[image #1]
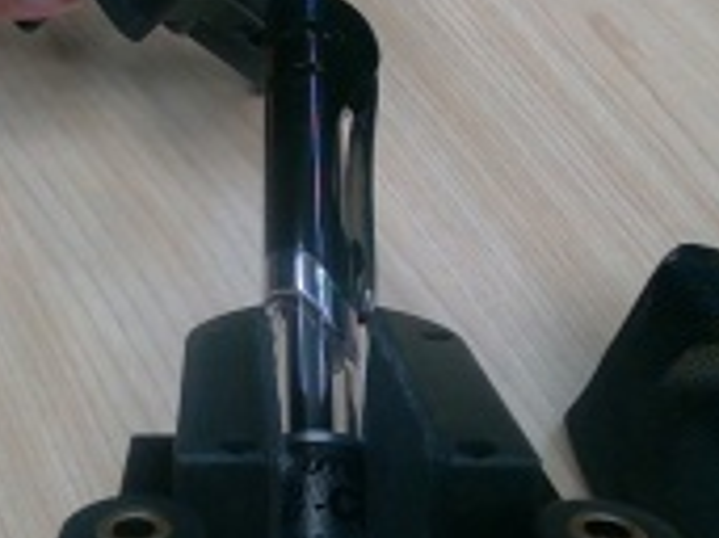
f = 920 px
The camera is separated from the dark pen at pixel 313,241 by 11.5 centimetres.
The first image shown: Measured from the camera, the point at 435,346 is 9.6 centimetres away.
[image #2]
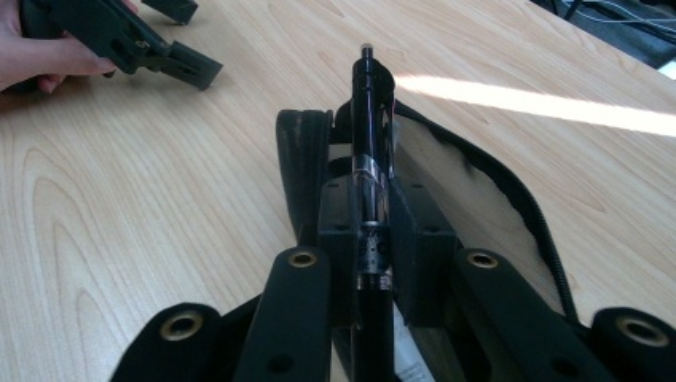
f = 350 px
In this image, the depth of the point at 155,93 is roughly 26.6 centimetres.
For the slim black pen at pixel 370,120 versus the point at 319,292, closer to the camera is the point at 319,292.
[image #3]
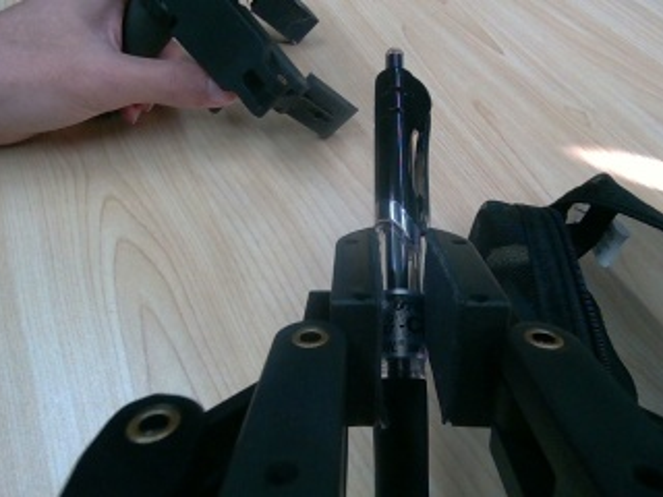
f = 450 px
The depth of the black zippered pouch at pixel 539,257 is 14.1 centimetres.
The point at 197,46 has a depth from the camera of 20.0 centimetres.
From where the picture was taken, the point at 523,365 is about 6.5 centimetres away.
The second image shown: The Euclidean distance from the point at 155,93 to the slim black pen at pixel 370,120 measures 21.6 centimetres.
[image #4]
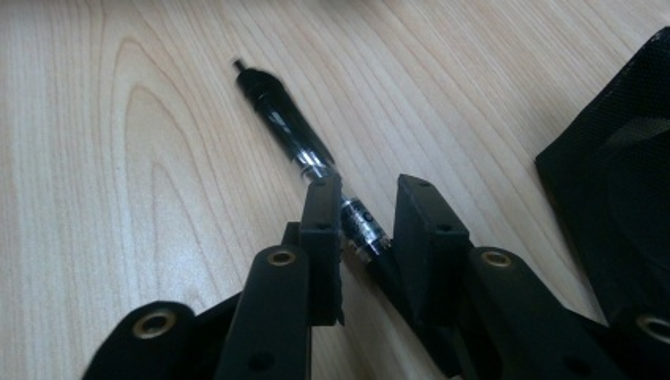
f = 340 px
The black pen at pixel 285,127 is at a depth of 11.6 centimetres.
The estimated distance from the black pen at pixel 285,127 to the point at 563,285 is 10.7 centimetres.
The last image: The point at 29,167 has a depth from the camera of 12.2 centimetres.
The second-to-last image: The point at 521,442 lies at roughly 6.9 centimetres from the camera.
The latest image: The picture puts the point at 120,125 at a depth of 13.1 centimetres.
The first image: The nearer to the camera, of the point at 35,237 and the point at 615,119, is the point at 35,237.
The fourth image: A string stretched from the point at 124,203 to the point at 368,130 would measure 9.2 centimetres.
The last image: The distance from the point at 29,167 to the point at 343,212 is 11.6 centimetres.
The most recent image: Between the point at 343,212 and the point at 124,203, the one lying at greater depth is the point at 124,203.
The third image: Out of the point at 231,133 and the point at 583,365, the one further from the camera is the point at 231,133.
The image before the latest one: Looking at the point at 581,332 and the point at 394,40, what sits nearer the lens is the point at 581,332.
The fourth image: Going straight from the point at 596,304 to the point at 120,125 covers 18.0 centimetres.
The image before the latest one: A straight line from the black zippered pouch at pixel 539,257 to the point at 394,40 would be 23.8 centimetres long.
